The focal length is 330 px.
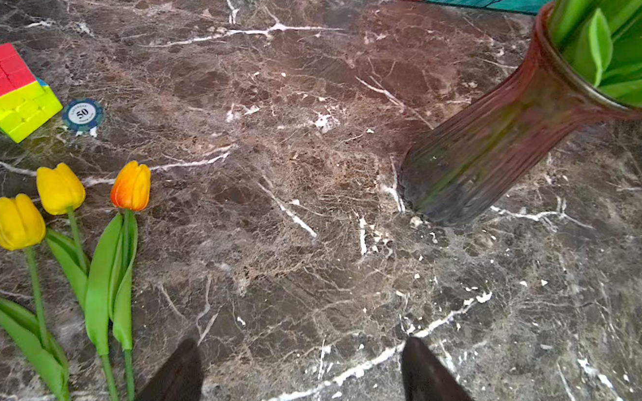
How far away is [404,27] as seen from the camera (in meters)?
0.529

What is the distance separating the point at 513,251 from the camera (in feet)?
1.375

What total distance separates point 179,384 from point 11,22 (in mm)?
498

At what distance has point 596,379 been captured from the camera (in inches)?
15.16

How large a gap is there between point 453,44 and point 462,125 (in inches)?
12.06

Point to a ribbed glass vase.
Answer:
(487, 149)

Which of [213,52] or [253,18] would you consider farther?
[253,18]

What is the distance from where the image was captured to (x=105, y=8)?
0.395 metres

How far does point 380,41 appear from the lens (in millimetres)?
503

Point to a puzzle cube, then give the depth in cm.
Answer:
(1,87), 27.1 cm

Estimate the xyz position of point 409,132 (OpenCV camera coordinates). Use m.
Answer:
(0.118, -0.088, 0.448)

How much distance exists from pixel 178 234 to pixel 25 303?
0.131 metres

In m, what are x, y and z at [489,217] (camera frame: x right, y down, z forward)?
(0.208, 0.017, 0.429)

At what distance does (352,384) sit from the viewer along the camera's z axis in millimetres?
318

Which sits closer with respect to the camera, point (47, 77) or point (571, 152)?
point (47, 77)

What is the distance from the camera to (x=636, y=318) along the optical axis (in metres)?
0.428

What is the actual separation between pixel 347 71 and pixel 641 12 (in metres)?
0.312

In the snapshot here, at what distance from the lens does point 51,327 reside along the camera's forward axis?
27.0 centimetres

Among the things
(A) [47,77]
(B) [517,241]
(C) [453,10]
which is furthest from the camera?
(C) [453,10]
